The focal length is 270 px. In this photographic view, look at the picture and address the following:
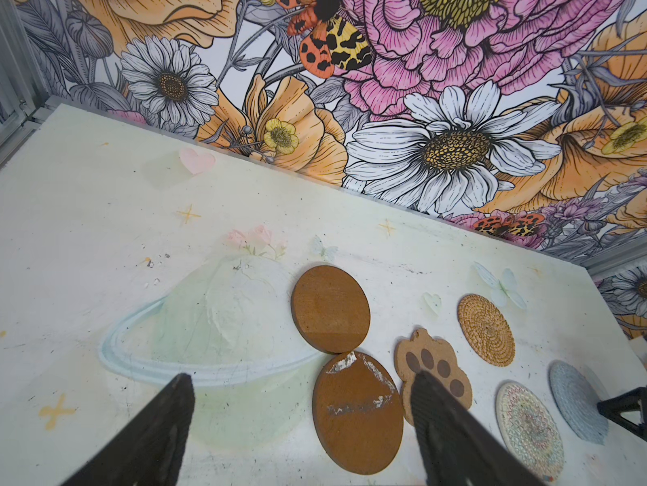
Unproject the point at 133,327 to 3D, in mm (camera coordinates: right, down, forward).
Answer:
(-192, 79, 264)

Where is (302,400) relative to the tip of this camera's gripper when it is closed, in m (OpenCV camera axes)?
(-0.016, 0.111, 0.205)

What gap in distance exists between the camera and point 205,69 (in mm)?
354

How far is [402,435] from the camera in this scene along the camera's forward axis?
31.8 cm

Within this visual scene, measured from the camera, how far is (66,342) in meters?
0.237

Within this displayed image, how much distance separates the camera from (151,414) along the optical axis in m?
0.073

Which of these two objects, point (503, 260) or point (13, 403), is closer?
point (13, 403)

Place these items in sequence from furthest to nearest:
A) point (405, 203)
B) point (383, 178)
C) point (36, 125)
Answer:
point (405, 203) → point (383, 178) → point (36, 125)

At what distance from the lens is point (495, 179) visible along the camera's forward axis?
0.520 metres

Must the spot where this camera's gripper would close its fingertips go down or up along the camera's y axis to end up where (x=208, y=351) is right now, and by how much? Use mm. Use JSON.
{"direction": "down", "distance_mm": 58}

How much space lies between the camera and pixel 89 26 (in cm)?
31.0

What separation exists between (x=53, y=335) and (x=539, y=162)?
69.8 cm

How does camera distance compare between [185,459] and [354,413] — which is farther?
[354,413]

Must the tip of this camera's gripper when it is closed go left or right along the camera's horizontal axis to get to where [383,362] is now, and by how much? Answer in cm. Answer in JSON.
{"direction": "right", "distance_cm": 8.4}

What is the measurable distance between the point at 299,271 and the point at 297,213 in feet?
0.307

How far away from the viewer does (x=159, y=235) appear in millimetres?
319

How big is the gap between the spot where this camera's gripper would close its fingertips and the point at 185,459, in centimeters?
22.2

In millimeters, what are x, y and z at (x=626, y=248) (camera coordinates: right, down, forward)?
(705, 11, 693)

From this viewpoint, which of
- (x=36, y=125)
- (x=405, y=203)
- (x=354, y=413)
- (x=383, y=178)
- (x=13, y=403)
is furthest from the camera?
(x=405, y=203)

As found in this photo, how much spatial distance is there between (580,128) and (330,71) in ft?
1.288

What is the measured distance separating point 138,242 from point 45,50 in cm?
28.2

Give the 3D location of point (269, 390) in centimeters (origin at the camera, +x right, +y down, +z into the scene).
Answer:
(-5.9, 14.5, 29.1)

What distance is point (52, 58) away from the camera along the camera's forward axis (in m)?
0.335

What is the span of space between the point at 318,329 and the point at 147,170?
11.88 inches

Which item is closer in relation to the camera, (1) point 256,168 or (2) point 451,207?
(1) point 256,168

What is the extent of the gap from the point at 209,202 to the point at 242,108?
5.72 inches

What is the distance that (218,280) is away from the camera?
12.76 inches
